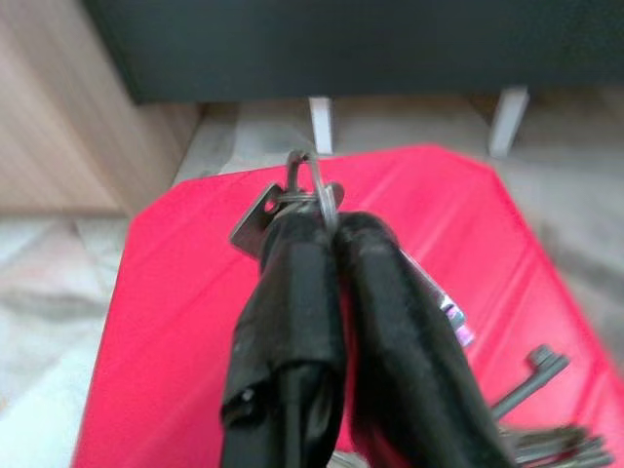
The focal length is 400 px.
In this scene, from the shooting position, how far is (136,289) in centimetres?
25.3

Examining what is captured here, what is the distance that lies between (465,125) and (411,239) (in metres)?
0.850

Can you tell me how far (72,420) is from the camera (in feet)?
2.092

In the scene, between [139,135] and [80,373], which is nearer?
[80,373]

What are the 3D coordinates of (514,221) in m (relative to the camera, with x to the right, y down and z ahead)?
(0.125, -0.006, 0.242)

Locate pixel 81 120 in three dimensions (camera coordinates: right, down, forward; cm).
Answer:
(-38.8, -18.6, 65.7)

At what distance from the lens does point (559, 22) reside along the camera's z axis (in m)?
0.596

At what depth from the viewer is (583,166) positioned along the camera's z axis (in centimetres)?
86.0

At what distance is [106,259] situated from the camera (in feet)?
2.744

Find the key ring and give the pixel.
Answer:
(314, 190)

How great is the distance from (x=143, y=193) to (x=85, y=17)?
0.333 metres

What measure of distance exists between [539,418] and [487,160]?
0.831m

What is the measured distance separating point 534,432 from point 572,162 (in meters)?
0.893

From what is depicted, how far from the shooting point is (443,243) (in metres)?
0.234

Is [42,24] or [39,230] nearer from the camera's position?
[42,24]

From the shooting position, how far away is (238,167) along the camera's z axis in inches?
38.31

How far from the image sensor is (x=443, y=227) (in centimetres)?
24.1
